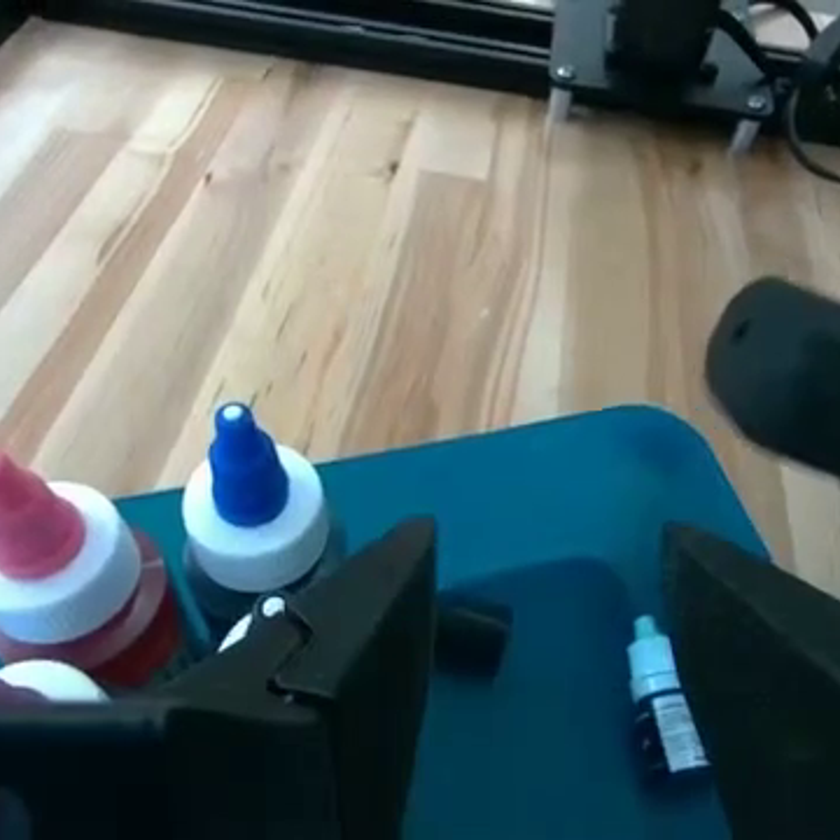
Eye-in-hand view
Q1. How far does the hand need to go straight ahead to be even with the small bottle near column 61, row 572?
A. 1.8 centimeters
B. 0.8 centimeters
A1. A

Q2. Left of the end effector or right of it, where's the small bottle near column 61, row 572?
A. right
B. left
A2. B

